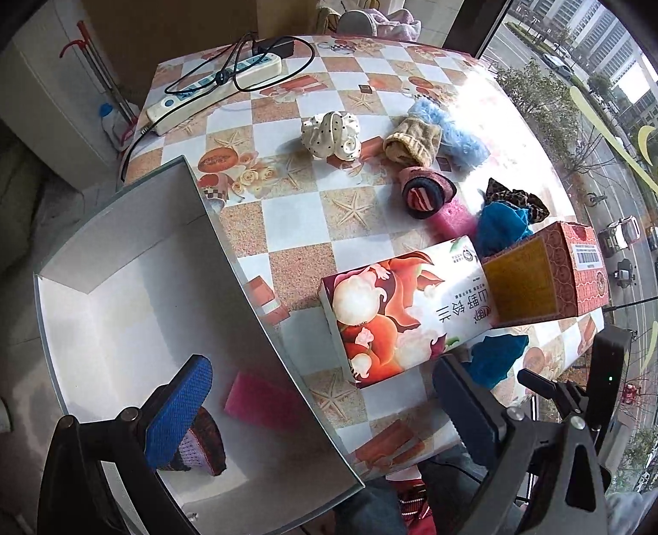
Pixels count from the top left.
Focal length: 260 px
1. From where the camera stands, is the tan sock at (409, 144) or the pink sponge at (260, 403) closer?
The pink sponge, I think.
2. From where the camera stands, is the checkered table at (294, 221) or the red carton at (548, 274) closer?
The red carton, I think.
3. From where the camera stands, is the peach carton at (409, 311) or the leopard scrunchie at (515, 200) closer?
The peach carton, I think.
